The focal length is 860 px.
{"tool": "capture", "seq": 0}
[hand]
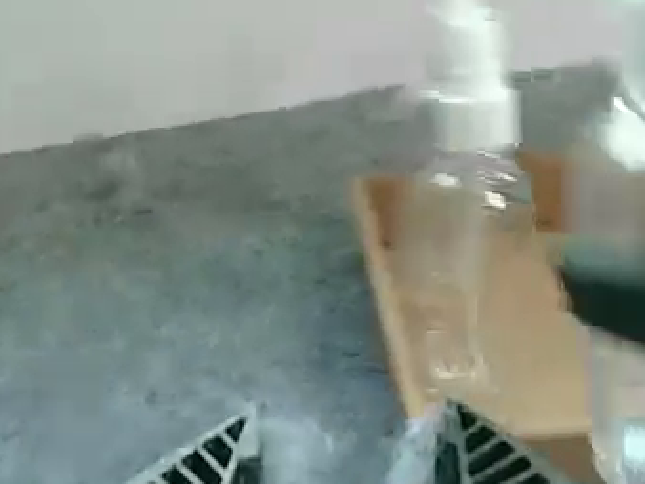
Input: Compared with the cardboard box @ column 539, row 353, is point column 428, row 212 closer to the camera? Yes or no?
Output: yes
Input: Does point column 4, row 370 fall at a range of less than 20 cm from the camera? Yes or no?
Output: no
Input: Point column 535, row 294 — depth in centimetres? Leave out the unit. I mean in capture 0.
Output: 36.8
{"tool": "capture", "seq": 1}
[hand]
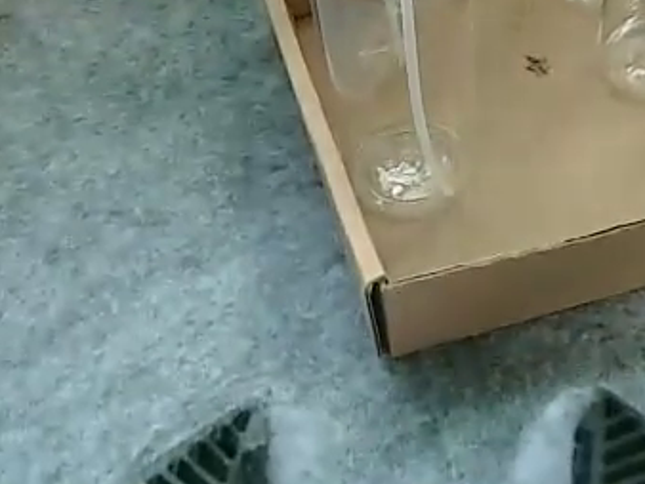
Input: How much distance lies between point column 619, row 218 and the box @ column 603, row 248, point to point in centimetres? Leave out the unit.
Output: 4.9
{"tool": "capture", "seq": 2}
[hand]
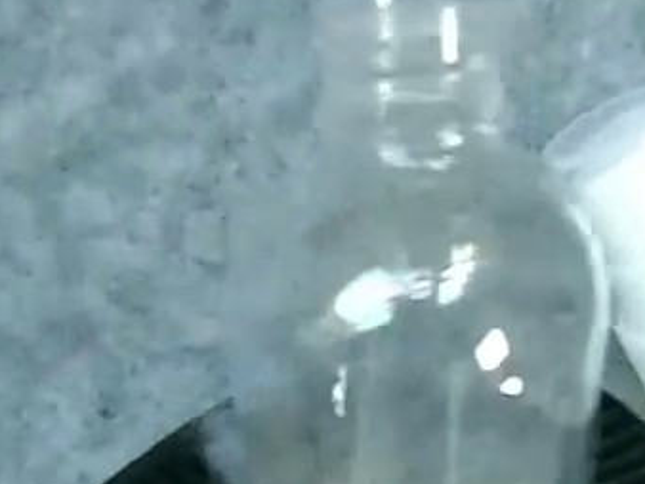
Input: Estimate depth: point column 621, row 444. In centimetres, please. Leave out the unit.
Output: 11.1
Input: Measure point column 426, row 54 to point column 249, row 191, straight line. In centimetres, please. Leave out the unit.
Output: 2.8
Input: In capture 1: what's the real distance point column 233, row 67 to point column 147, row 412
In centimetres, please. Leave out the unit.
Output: 13.7
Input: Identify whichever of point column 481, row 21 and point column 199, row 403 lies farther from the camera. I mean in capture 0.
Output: point column 199, row 403
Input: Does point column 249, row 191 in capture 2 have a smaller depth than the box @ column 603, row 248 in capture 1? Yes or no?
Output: yes
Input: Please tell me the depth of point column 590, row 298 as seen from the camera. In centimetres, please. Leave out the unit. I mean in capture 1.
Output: 24.0
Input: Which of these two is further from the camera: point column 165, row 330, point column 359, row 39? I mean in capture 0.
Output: point column 359, row 39
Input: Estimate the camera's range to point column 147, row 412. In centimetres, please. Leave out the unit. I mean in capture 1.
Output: 24.4
